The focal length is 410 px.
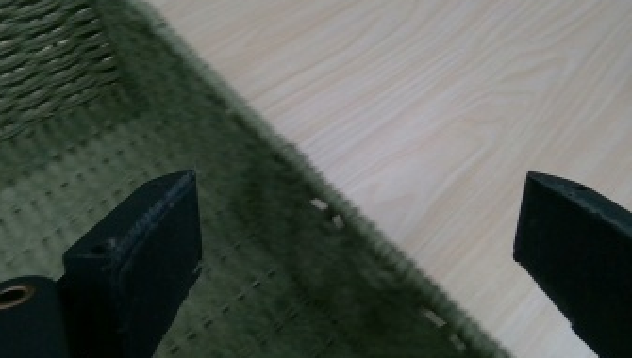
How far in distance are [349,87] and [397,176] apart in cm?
8.4

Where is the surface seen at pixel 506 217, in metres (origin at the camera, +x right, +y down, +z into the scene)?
(0.124, 0.025, 0.264)

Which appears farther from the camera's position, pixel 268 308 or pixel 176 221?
pixel 268 308

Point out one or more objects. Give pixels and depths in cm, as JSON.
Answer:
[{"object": "tabletop", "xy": [449, 63], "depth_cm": 33.2}]

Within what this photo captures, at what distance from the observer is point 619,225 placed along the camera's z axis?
0.069 meters

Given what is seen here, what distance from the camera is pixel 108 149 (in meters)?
0.280

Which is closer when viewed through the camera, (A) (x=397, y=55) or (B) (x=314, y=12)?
(A) (x=397, y=55)

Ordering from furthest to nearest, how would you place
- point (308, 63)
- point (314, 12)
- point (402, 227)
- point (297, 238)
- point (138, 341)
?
point (314, 12) > point (308, 63) > point (402, 227) > point (297, 238) > point (138, 341)

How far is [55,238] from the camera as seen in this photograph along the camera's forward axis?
0.816ft

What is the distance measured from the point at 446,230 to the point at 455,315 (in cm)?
14.8

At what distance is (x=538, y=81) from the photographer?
324 millimetres

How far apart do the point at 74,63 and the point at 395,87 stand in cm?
22.7

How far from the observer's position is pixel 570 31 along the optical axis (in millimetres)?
357

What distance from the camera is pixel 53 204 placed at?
0.260 metres

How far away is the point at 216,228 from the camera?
25.3 cm

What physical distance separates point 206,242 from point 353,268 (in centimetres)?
12.4

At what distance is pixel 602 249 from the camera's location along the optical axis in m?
0.073

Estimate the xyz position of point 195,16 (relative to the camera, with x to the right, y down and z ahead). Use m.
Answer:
(-0.105, -0.142, 0.353)
